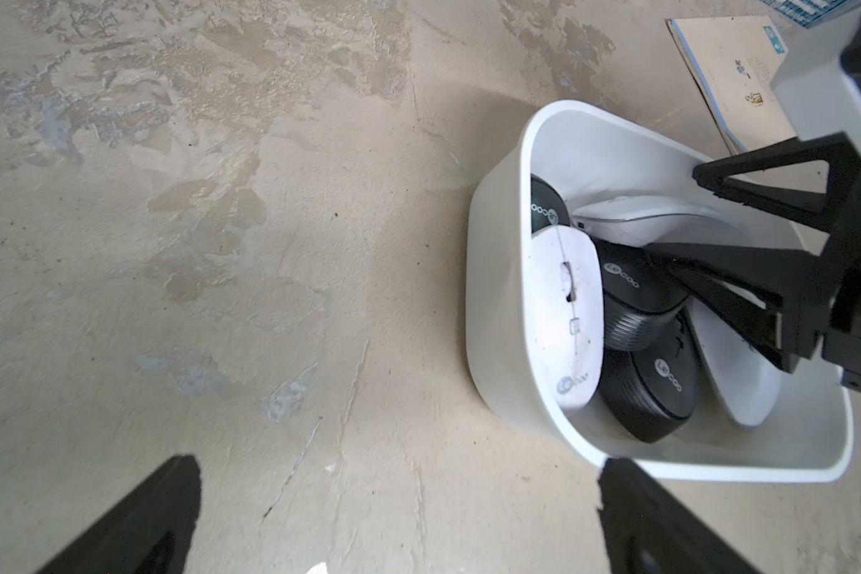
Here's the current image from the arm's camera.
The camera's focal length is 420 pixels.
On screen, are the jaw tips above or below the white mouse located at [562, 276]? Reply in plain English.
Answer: The jaw tips appear below the white mouse located at [562, 276] in the 2D image.
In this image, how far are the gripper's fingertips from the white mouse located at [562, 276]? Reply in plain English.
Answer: My estimate: 4.9 inches.
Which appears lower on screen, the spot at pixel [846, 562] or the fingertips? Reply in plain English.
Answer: In the picture, the spot at pixel [846, 562] appears lower than the fingertips.
